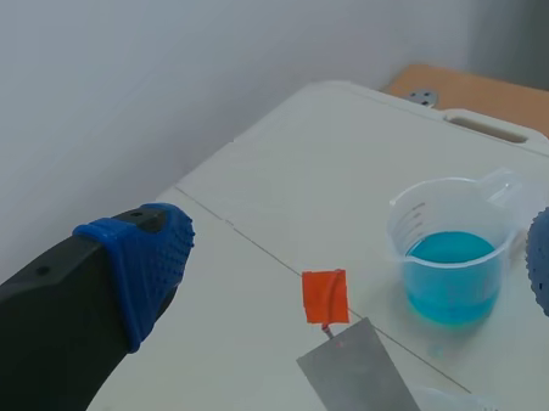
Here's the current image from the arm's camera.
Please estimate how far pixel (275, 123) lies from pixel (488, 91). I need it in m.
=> Roughly 0.520 metres
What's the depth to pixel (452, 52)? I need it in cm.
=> Roughly 117.2 centimetres
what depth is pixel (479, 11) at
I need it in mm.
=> Roughly 1185 millimetres
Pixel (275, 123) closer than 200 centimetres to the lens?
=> Yep
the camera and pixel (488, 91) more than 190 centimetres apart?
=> Nope
